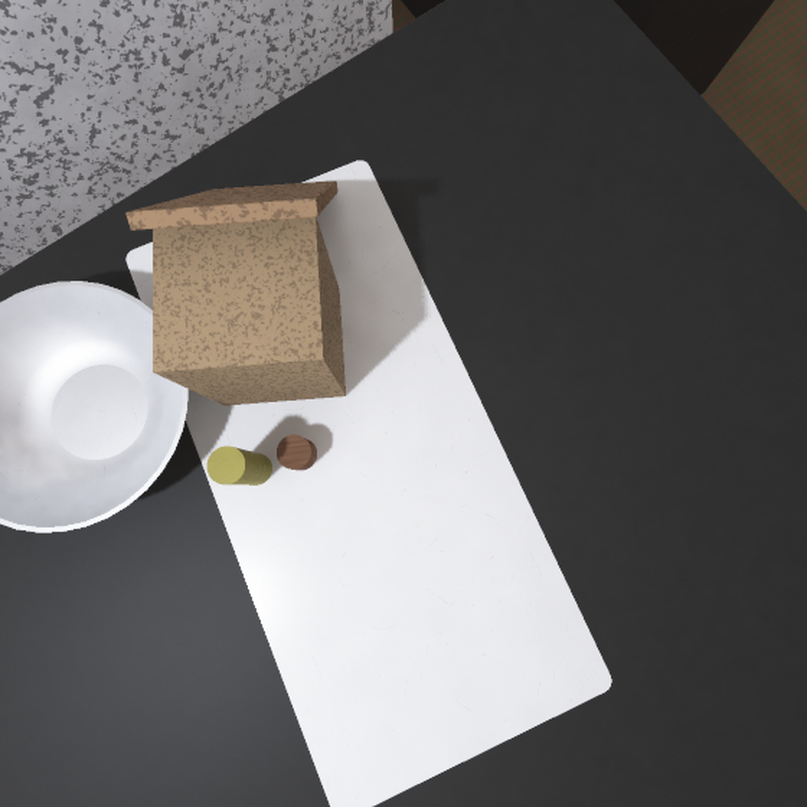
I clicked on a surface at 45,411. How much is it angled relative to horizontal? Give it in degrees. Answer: About 7°
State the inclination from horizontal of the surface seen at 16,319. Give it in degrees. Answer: About 60°
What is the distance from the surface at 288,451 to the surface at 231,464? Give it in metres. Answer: About 0.047 m
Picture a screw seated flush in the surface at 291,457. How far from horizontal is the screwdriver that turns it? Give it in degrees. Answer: About 90°
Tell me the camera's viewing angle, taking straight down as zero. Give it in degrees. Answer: About 9°
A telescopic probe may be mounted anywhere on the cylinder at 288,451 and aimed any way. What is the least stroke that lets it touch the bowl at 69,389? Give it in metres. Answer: About 0.060 m
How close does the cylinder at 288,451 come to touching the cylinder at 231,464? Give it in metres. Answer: About 0.010 m
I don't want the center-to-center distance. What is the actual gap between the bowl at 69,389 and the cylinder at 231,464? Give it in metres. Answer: About 0.029 m
